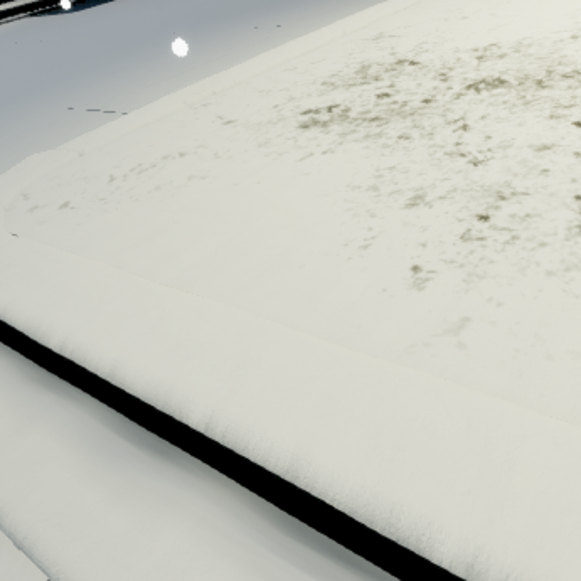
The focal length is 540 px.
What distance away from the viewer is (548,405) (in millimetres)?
1017

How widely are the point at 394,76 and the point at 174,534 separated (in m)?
2.86

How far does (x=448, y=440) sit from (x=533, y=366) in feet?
0.99

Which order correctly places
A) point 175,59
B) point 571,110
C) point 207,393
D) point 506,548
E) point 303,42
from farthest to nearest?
point 175,59 → point 303,42 → point 571,110 → point 207,393 → point 506,548

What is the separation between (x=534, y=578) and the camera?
0.70 metres

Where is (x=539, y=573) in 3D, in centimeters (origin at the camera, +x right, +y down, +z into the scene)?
(37, 42, 71)

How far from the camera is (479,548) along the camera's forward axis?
0.77 metres

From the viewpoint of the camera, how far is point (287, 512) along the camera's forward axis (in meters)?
1.18

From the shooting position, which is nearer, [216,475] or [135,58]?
[216,475]

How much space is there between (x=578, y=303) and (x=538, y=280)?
0.14m

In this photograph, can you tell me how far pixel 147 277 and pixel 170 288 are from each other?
19cm

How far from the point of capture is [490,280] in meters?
1.42

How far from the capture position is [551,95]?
2.47 metres

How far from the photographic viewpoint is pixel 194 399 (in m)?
1.23

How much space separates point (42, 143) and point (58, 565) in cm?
433

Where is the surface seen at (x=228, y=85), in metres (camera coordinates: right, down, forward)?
(-0.38, -1.31, 3.89)

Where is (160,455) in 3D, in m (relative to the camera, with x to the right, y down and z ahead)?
(-0.34, 0.45, 1.44)

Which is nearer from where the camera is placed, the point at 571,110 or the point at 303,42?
the point at 571,110

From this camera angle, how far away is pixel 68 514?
1.33 metres

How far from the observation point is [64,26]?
13.2 m

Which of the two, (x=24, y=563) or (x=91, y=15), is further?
(x=91, y=15)

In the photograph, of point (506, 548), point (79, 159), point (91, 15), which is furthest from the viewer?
point (91, 15)

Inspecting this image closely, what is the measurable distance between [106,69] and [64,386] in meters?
6.50
